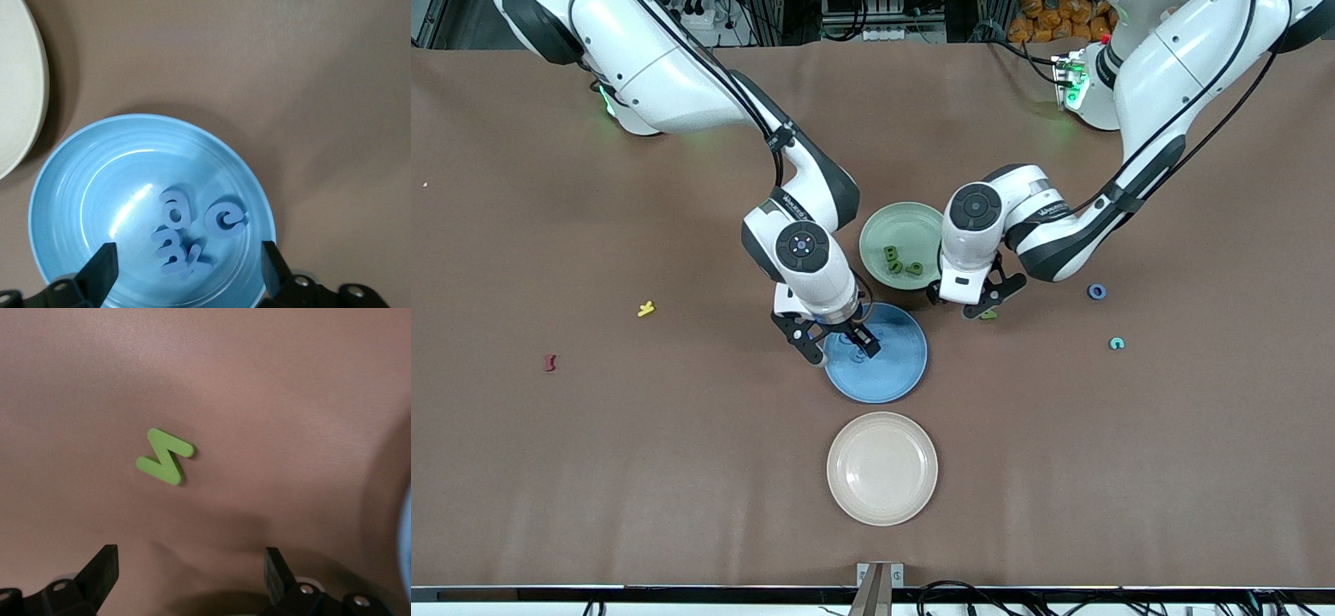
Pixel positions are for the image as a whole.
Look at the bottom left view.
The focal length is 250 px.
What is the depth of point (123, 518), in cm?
18.6
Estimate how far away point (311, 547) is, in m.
0.17
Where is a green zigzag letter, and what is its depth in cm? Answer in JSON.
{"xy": [164, 456], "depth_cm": 17.3}
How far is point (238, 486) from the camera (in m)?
0.17
